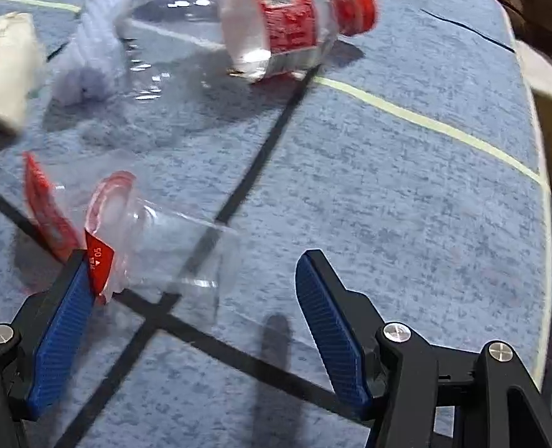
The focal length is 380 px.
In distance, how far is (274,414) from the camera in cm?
11.8

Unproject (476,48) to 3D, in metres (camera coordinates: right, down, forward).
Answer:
(0.170, -0.129, 0.256)

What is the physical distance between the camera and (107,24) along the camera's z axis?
17.0 centimetres

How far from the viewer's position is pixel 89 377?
11.5cm

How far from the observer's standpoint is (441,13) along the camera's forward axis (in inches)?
11.18

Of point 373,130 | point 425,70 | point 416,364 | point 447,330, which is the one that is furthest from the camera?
point 425,70

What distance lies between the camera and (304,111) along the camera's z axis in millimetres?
193

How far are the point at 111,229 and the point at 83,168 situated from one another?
0.244ft

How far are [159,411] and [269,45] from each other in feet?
0.527

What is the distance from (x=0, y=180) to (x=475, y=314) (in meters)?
0.223

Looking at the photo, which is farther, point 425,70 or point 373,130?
point 425,70

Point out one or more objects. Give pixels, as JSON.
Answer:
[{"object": "crumpled clear plastic cup", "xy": [158, 241]}]

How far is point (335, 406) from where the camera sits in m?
0.122

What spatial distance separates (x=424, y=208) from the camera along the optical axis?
0.170 m

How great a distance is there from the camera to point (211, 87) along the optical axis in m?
0.196

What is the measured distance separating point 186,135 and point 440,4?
0.282 metres

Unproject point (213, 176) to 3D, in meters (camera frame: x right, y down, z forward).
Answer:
(-0.027, -0.021, 0.166)

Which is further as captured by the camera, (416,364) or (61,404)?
(61,404)
